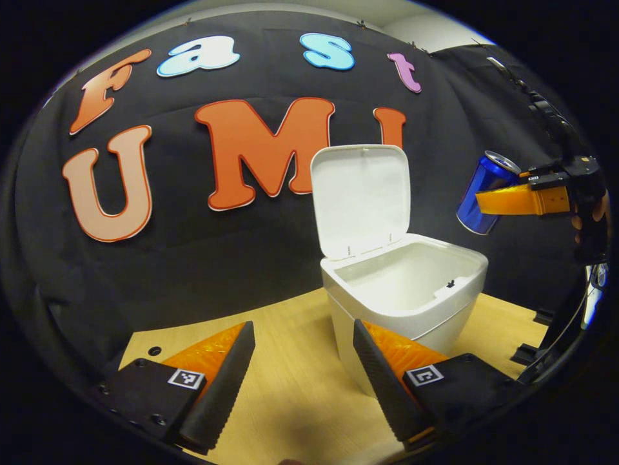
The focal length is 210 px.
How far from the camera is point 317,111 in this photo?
483 millimetres

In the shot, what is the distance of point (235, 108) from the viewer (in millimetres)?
388

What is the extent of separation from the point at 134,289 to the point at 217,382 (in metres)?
0.566

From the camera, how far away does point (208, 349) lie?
0.288 feet

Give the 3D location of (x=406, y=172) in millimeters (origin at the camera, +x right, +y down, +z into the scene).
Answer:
(187, -132, 350)

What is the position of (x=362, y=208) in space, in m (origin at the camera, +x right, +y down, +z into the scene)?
(0.086, -0.044, 0.329)

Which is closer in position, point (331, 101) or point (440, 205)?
point (331, 101)

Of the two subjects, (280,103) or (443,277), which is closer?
(443,277)

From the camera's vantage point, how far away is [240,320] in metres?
0.559

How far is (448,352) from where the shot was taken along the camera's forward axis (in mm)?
297

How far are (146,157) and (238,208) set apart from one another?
0.913ft

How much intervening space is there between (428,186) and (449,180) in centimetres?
15.2

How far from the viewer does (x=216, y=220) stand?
0.465 meters

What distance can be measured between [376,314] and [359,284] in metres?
0.166

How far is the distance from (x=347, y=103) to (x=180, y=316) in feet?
2.948

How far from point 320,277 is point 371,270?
1.132ft

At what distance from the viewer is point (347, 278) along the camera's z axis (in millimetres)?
326

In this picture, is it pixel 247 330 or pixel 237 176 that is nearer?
pixel 247 330

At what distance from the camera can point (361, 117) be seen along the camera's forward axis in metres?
0.546

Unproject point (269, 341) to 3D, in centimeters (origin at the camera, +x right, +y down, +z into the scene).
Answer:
(-10.0, 32.3, 46.1)

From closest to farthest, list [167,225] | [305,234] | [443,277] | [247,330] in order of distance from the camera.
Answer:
[247,330]
[443,277]
[167,225]
[305,234]

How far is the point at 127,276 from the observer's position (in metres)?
0.380

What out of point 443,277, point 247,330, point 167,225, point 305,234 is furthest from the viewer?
point 305,234
